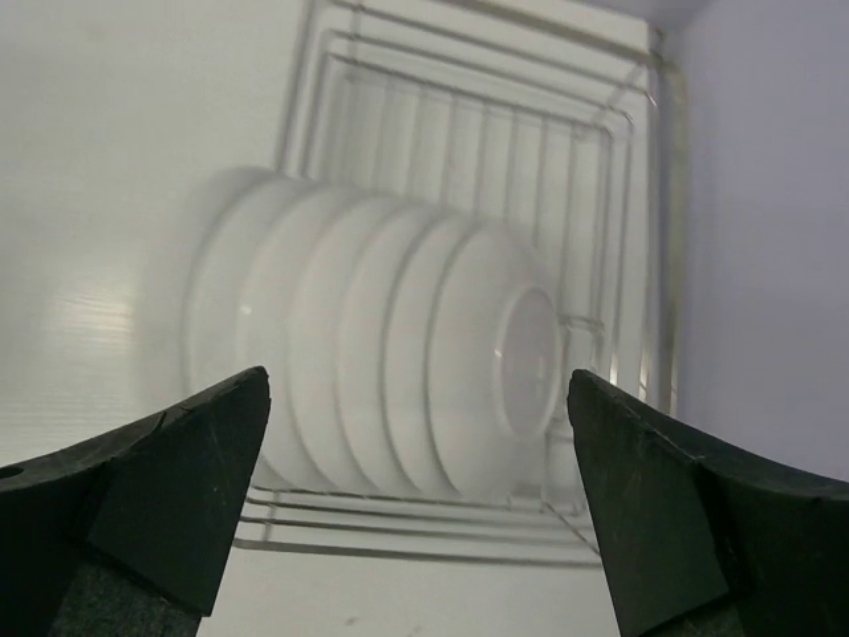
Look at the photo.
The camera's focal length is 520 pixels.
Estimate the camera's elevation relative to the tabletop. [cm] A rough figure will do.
44 centimetres

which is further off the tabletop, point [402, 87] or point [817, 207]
point [817, 207]

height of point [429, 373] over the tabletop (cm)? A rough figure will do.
15 centimetres

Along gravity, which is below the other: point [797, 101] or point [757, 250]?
point [757, 250]

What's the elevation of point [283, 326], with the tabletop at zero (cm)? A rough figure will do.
16 centimetres

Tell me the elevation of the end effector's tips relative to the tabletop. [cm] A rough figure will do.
29 centimetres

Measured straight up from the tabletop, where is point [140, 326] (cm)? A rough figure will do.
18 centimetres

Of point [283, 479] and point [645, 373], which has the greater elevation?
point [283, 479]

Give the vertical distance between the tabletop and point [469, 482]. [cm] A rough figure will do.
10 centimetres

